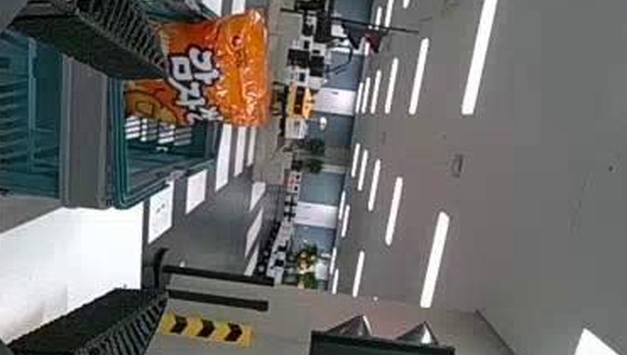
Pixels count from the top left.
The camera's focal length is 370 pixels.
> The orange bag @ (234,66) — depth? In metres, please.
Around 0.448 metres.
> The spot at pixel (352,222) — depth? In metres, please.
Around 10.624 metres.
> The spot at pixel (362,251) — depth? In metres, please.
Around 8.723 metres.
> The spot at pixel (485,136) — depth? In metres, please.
Around 3.615 metres.
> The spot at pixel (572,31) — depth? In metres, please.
Around 2.585 metres.
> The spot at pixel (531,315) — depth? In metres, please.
Around 2.538 metres.
